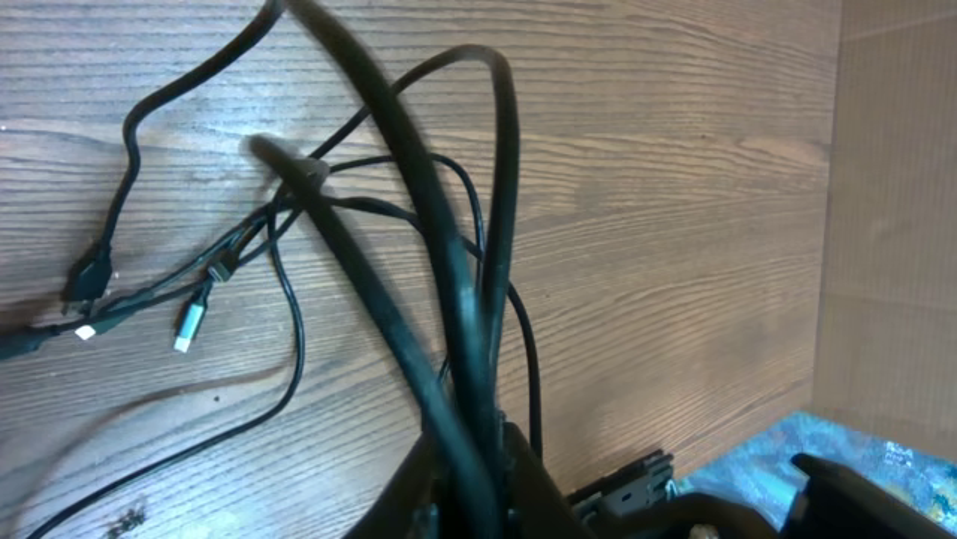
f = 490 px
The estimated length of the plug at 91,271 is 0.039 m.
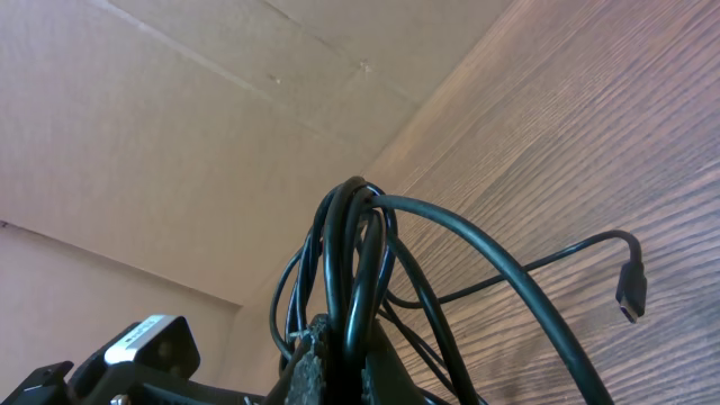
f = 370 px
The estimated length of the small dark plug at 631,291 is 0.038 m.
